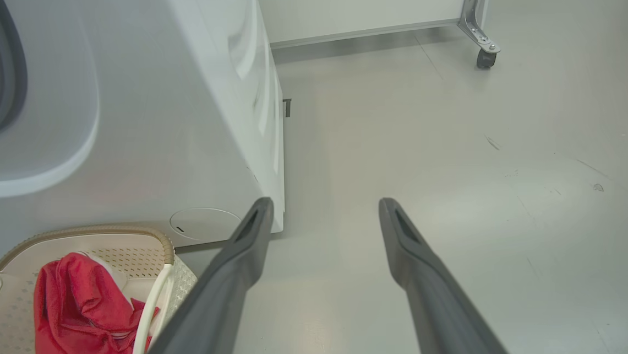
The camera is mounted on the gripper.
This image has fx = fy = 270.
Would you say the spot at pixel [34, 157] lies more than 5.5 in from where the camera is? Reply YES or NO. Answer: YES.
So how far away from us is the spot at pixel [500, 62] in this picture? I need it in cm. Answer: Approximately 77.1 cm.
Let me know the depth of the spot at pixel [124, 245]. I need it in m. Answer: Approximately 0.382 m.
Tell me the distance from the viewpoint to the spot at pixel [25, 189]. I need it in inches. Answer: Approximately 12.6 in.
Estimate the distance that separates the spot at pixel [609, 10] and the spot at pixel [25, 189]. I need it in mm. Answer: Approximately 1622 mm.
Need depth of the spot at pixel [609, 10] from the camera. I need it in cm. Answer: Approximately 92.0 cm.
